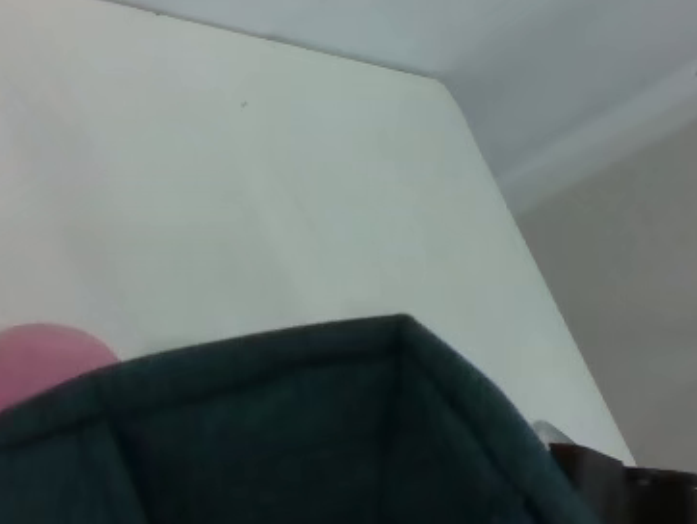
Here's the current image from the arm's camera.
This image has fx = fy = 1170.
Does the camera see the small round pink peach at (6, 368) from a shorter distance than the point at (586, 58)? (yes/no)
Yes
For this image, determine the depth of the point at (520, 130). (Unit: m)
1.148 m
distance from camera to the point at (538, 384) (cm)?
78.7 cm
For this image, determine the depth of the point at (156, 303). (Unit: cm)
48.2 cm
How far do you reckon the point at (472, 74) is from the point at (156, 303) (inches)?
19.2 in
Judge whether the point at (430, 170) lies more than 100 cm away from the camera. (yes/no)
No
